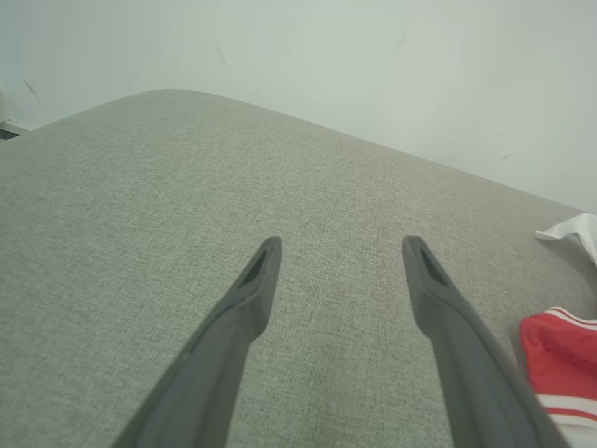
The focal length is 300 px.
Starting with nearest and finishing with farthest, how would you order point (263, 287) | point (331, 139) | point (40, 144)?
point (263, 287) → point (40, 144) → point (331, 139)

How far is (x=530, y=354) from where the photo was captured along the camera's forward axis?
0.569 ft

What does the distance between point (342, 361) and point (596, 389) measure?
0.16 m

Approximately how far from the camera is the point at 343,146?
0.39 metres

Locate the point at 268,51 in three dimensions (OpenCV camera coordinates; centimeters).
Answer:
(-5.4, -31.7, 57.5)

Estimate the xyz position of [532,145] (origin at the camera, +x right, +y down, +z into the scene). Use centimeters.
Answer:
(45.0, -15.4, 53.2)

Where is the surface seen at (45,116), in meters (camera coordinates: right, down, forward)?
(-0.593, -0.254, 0.774)

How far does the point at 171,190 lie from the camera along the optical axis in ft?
0.84

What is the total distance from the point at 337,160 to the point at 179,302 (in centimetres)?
23.0

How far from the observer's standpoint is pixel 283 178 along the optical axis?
29.0cm

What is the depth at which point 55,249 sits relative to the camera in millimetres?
202

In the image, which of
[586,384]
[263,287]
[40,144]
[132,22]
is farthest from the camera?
[132,22]

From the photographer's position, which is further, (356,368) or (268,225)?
(268,225)

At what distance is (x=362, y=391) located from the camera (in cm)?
15.7

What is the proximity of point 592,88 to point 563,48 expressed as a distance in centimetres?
9.3

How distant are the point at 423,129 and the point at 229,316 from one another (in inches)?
23.49

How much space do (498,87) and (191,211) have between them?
560mm

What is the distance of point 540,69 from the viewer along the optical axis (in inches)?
18.46

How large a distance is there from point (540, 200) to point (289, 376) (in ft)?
1.40

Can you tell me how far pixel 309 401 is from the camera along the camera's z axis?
0.15m

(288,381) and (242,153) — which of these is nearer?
(288,381)

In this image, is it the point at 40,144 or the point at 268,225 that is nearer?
the point at 268,225

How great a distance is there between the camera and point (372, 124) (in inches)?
23.34
